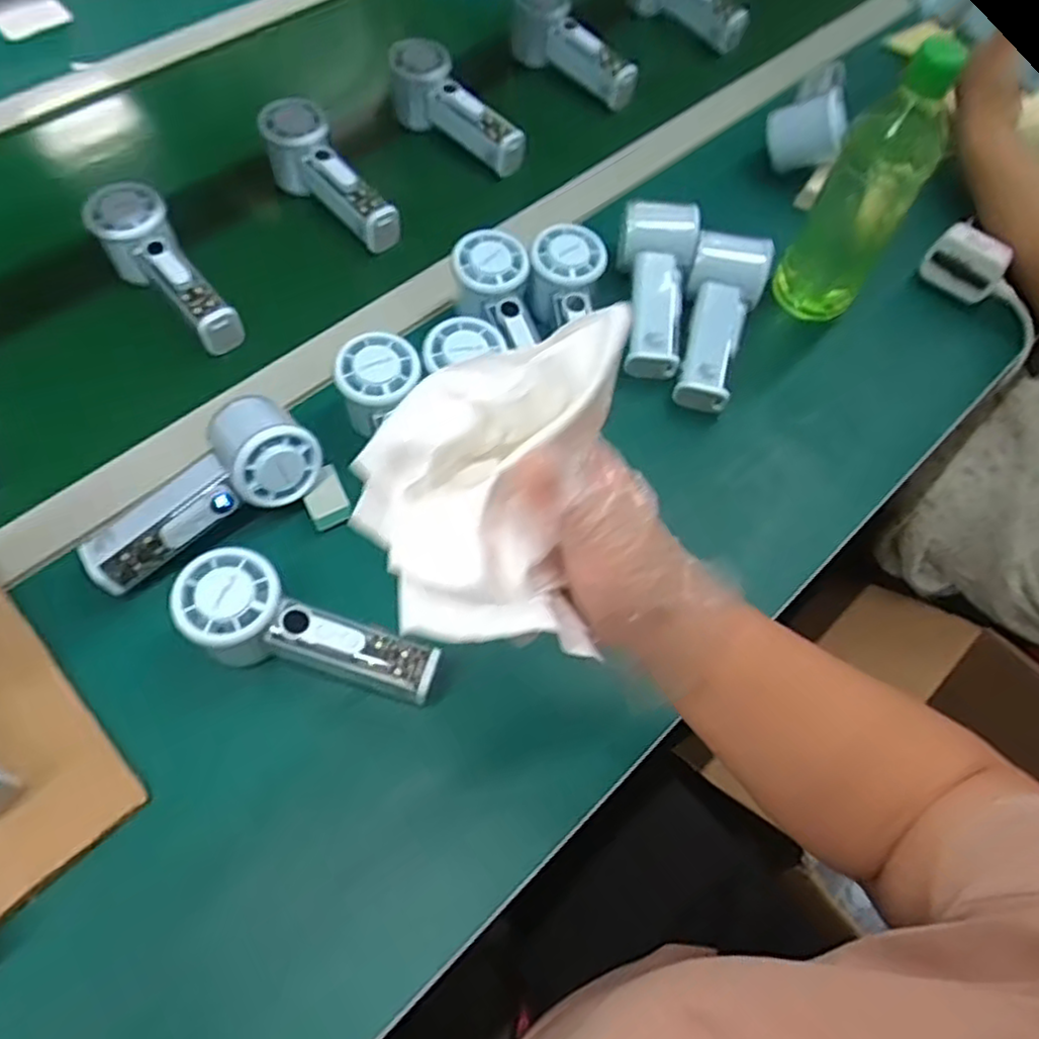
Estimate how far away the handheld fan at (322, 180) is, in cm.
62.3
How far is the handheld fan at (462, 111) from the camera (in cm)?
67.1
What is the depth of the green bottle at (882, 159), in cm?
53.5
